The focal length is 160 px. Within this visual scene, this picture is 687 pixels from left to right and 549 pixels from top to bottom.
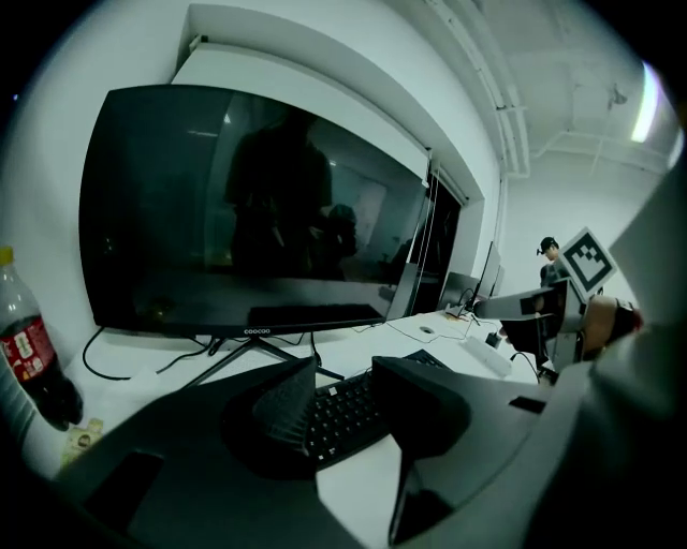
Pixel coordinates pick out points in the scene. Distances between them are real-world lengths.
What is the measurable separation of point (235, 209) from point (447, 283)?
40.12 inches

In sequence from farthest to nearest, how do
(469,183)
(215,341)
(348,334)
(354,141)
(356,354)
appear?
(469,183) > (348,334) > (356,354) > (215,341) > (354,141)

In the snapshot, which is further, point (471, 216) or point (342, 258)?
point (471, 216)

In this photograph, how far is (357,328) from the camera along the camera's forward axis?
56.0 centimetres

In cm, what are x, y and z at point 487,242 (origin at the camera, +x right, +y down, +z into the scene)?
(170.7, -37.9, 152.7)

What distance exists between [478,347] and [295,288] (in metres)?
0.67

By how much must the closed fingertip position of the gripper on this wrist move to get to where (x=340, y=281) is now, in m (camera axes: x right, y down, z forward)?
(-0.013, -0.041, 0.199)

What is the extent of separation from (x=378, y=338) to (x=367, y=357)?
119 millimetres

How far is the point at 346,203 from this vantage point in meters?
0.26

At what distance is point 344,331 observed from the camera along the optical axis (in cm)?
52.3

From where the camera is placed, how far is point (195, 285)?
0.19m

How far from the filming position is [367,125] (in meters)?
0.59

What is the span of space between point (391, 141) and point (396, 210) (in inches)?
26.85

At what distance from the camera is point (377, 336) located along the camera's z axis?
0.53m

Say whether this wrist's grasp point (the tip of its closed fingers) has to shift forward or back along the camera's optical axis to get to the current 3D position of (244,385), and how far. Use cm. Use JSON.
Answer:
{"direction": "back", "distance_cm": 5.8}

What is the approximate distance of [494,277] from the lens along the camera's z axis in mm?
974

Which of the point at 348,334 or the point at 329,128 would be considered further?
the point at 348,334

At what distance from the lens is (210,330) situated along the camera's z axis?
8.52 inches

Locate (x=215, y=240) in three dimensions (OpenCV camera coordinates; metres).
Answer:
(-0.175, -0.047, 0.186)

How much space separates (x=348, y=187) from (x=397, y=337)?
0.51 metres

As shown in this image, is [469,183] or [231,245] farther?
[469,183]

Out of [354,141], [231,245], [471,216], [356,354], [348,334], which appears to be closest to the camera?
[231,245]

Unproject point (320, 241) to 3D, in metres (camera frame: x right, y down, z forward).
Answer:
(-0.038, -0.055, 0.262)

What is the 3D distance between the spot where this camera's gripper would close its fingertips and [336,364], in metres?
0.31

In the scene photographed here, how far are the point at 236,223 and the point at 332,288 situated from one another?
194 mm

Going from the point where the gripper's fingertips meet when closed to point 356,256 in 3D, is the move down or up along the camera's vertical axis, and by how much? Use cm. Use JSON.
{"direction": "up", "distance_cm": 8.8}

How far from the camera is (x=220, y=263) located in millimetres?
199
